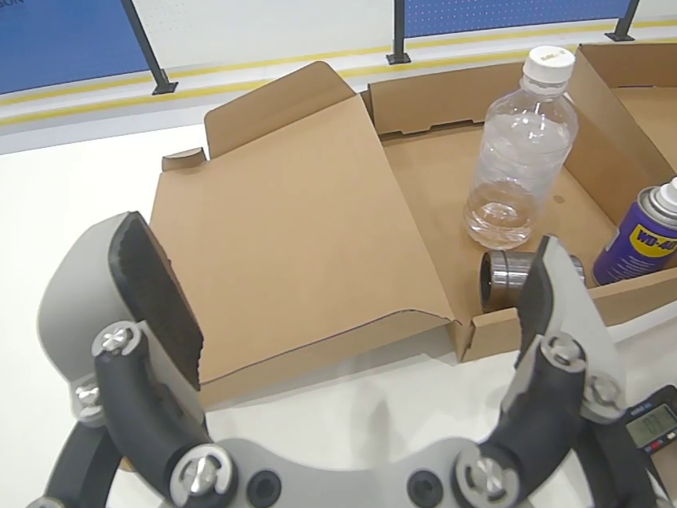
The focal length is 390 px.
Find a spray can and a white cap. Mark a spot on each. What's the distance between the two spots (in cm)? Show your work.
Spray can: pixel (663, 214), depth ≈ 26.4 cm
White cap: pixel (549, 63), depth ≈ 24.6 cm
Offset across the image ≈ 13.5 cm
Depth offset = 26.4 - 24.6 = 1.8 cm
Straight-line distance = sqrt(offset across the image^2 + depth offset^2) = sqrt(13.5^2 + 1.8^2) = 13.6 cm
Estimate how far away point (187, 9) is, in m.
2.050
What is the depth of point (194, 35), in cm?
215.7
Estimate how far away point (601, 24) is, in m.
2.283
